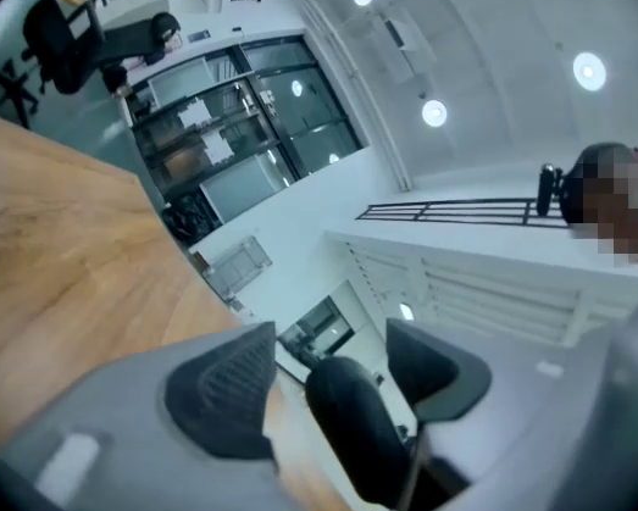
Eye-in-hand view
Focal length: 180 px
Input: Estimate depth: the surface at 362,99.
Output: around 3.018 metres
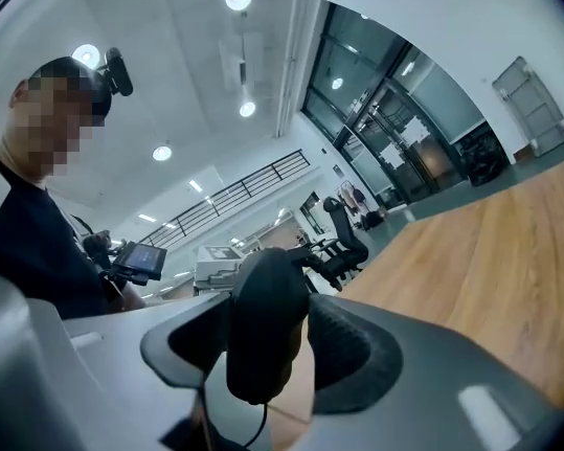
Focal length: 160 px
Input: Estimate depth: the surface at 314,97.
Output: around 3.600 metres
